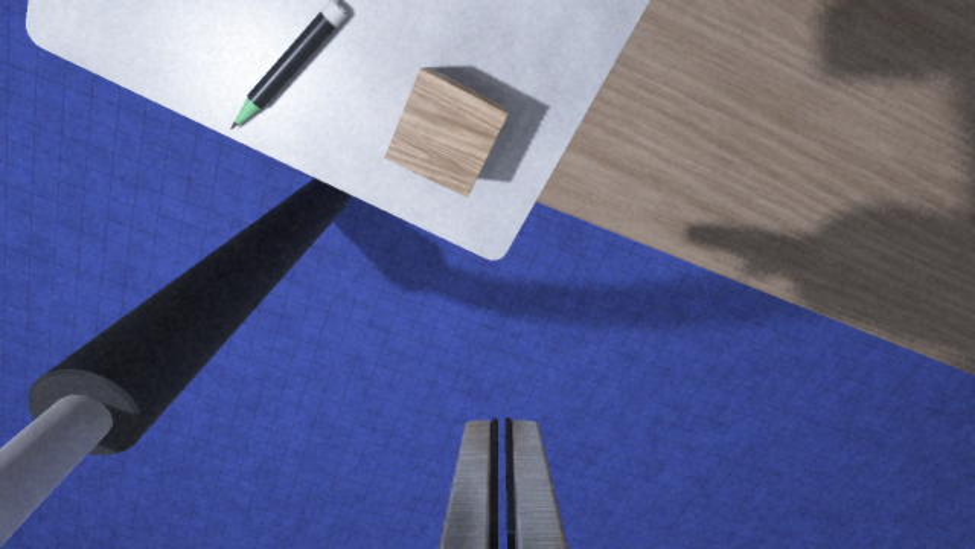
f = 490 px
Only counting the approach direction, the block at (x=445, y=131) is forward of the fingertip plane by 0.186 meters.
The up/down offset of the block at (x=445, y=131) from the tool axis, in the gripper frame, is 0.051 meters up.
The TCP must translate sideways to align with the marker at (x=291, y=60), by 0.131 meters left.
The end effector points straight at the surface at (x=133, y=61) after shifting 0.238 meters left and 0.086 meters up.
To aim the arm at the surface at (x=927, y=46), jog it 0.284 meters right and 0.094 meters up.
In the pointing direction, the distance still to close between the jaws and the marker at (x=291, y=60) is 0.227 meters.
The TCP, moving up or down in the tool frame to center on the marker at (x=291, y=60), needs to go 0.087 meters up.
